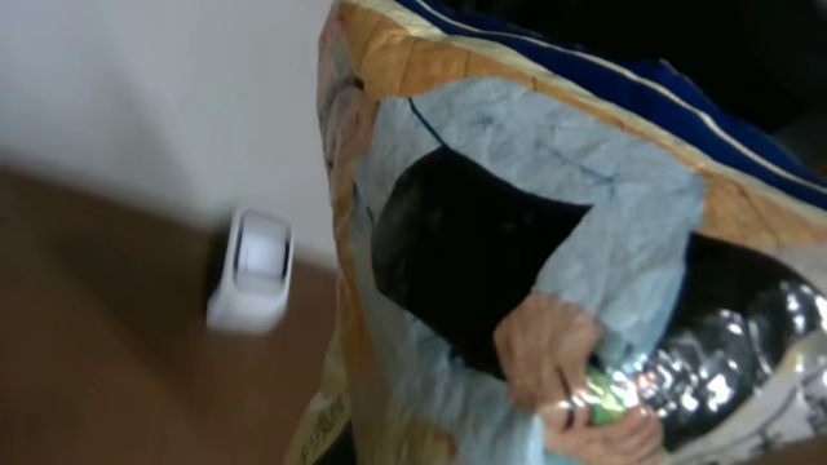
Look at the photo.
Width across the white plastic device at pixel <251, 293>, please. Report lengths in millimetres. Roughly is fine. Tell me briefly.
Something like 86 millimetres.
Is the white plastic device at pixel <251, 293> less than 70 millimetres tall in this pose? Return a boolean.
false
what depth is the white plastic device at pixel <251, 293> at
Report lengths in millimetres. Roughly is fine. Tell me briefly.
Depth: 507 millimetres.
